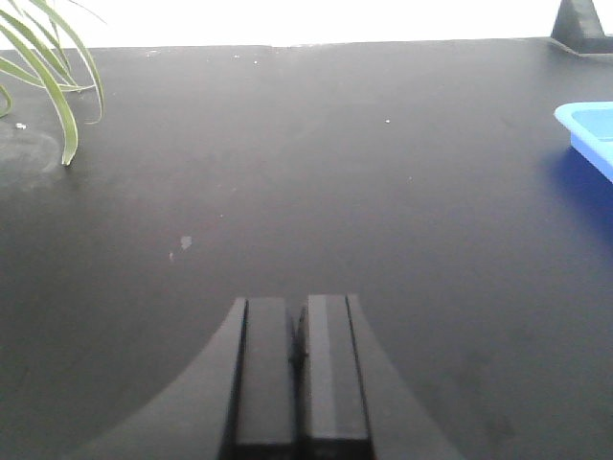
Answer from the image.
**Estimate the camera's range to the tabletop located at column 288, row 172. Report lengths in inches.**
around 17.3 inches

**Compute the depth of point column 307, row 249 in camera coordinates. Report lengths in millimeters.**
around 348 millimeters

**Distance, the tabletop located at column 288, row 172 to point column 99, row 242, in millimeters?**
around 174 millimeters

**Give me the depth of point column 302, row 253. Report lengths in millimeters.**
around 345 millimeters

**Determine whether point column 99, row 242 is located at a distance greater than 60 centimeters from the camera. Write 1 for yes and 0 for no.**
0

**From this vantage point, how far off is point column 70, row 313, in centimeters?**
around 29.8 centimeters

